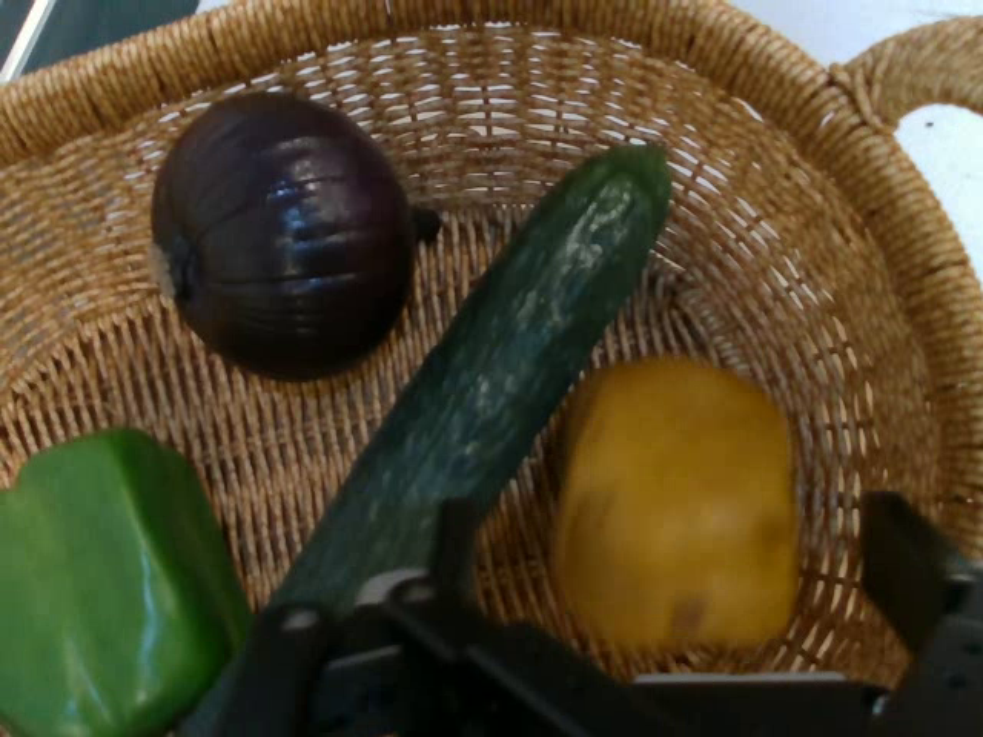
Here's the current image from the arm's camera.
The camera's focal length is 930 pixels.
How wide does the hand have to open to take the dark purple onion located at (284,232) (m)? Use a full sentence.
The physical width of the dark purple onion located at (284,232) comes out to 0.08 meters.

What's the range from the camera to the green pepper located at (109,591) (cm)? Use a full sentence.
Looking through the camera, the green pepper located at (109,591) is about 24 centimeters away.

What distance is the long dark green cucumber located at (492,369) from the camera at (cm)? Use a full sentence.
The depth of the long dark green cucumber located at (492,369) is 25 centimeters.

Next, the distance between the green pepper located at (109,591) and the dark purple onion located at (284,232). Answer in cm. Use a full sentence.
The green pepper located at (109,591) and the dark purple onion located at (284,232) sit about 10 centimeters from each other.

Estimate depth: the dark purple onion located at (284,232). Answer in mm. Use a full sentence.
From the viewpoint of this photo, the dark purple onion located at (284,232) is 240 millimeters away.

